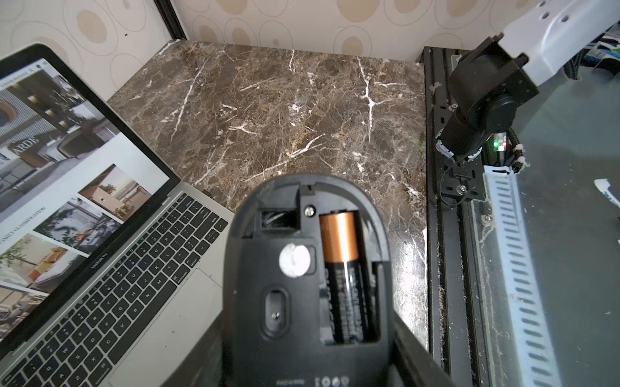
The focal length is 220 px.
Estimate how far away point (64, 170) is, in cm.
25.4
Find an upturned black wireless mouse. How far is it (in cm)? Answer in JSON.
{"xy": [291, 302], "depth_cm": 6.8}
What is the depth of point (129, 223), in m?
0.32
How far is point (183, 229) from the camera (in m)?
0.33
